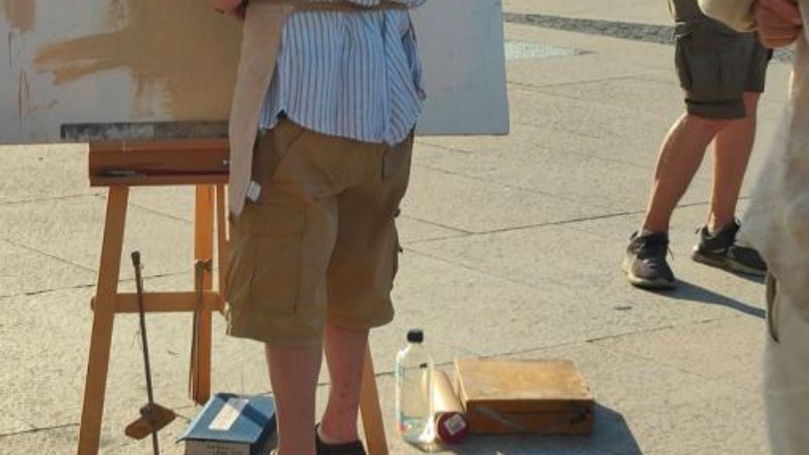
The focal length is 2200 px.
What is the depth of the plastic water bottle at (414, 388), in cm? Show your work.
Opposite edges: (410, 329), (417, 446)
Actual span ≈ 29.3 cm
Apparent span = sqrt((417 - 410)^2 + (446 - 329)^2) = 117 px
Depth = focal length * actual span / apparent span = 2200 * 29.3 / 117 = 550.9 cm
